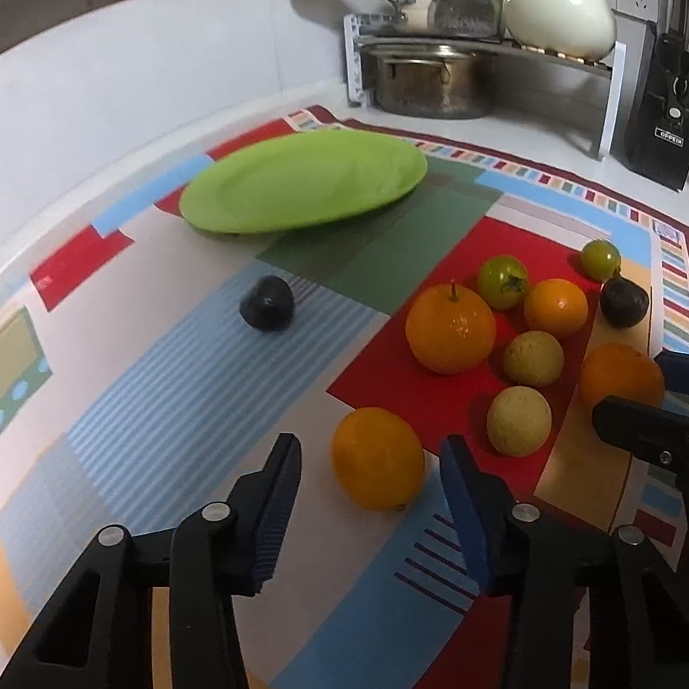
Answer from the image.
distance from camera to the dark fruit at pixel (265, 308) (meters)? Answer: Approximately 0.178 m.
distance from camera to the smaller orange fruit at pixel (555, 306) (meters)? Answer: Approximately 0.160 m.
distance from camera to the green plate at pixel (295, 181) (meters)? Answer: Approximately 0.308 m.
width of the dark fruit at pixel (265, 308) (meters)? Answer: I'd estimate 0.026 m.
